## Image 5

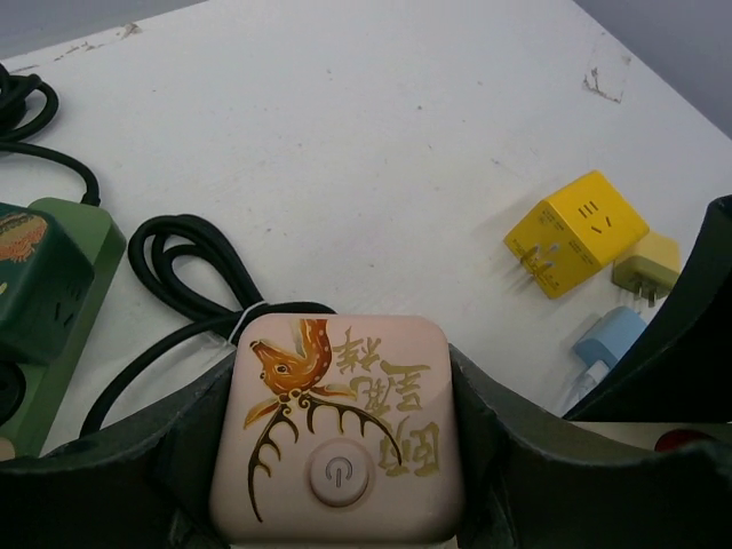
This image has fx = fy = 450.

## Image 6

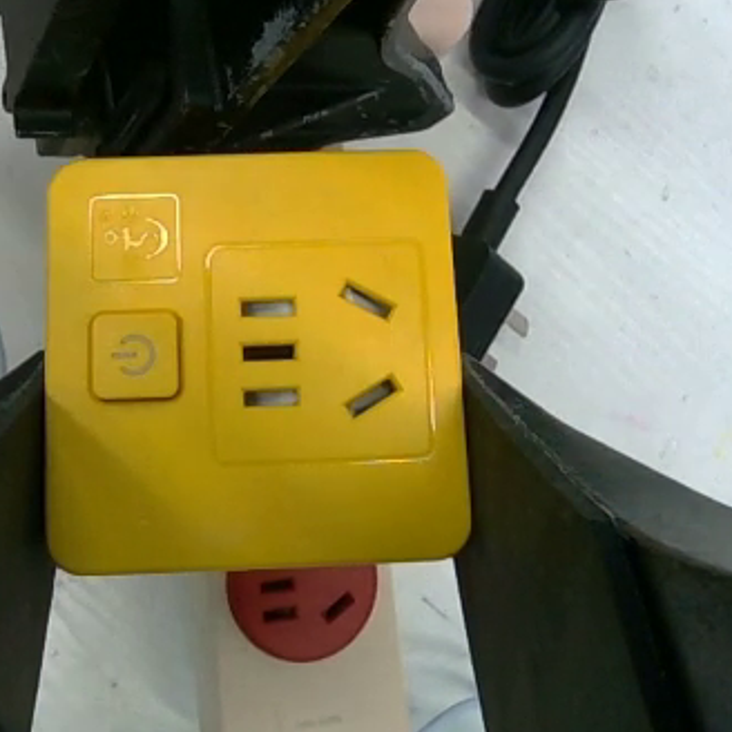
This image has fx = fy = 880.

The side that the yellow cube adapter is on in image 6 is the left.
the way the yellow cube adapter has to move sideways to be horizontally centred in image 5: left.
